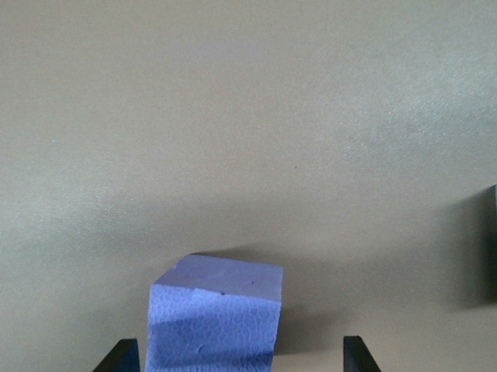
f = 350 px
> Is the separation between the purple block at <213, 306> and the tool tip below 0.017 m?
no
